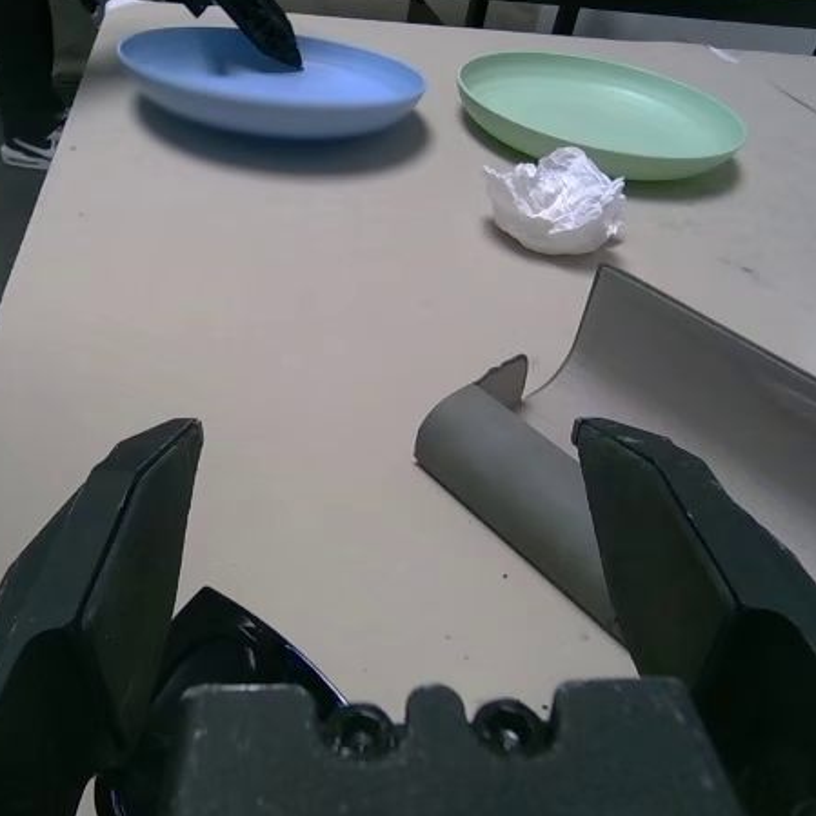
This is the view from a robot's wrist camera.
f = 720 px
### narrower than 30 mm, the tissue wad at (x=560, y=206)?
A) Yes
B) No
B

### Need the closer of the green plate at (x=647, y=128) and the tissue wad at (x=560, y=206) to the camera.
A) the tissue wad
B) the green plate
A

